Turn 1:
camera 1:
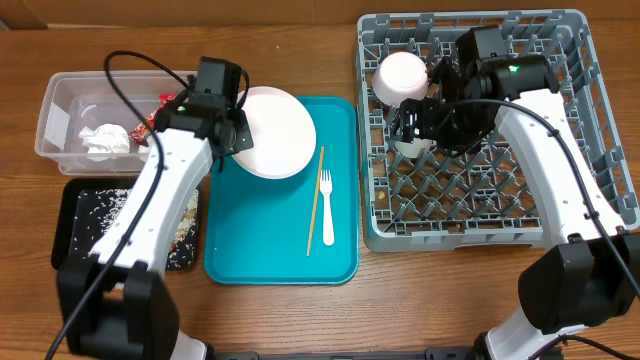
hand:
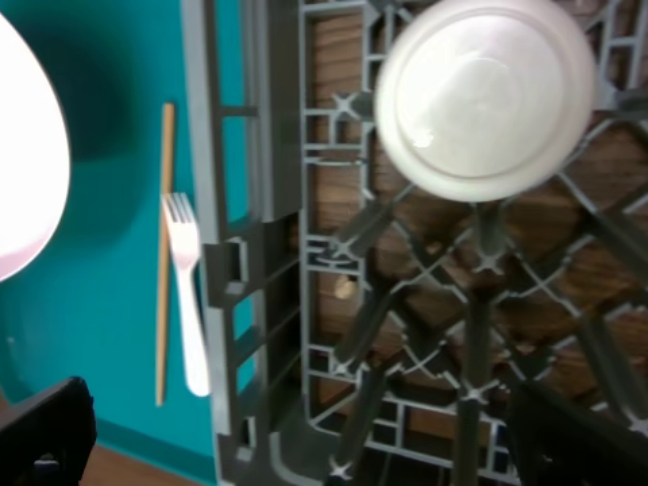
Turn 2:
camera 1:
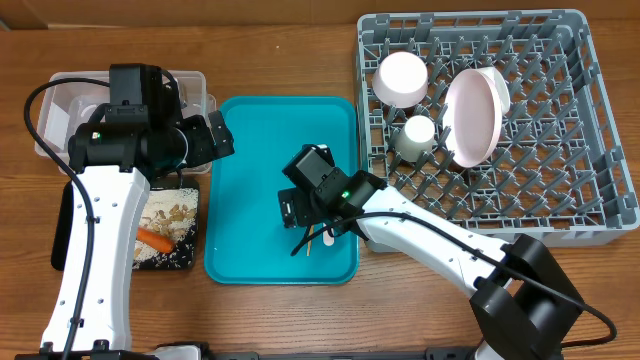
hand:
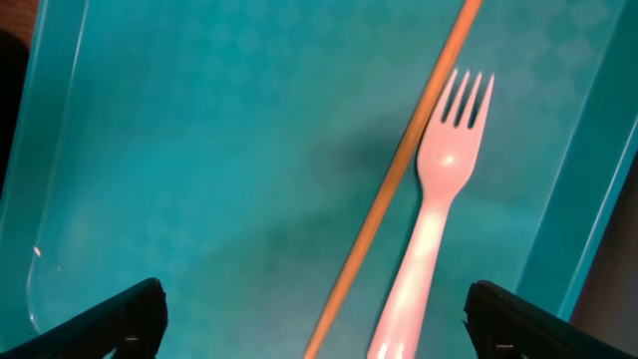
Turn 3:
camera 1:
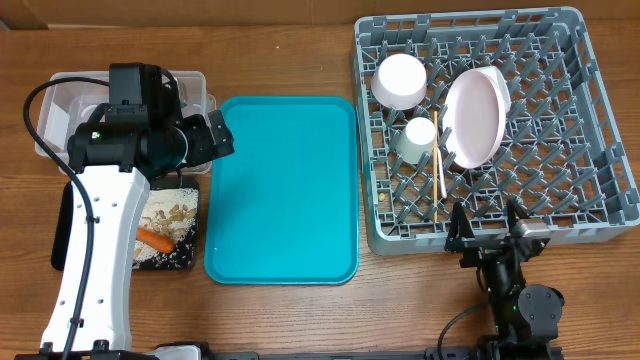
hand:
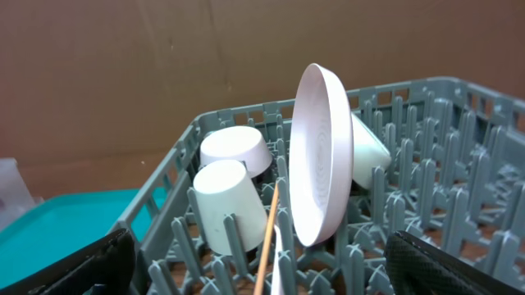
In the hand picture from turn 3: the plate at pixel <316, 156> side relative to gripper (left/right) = right
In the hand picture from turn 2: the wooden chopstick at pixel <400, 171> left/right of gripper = right
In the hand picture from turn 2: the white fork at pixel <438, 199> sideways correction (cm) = right by 5.6
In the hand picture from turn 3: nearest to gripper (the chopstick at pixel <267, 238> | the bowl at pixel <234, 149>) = chopstick
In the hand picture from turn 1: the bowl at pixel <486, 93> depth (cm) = 11.5
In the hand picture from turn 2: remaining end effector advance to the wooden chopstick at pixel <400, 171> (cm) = 7.4
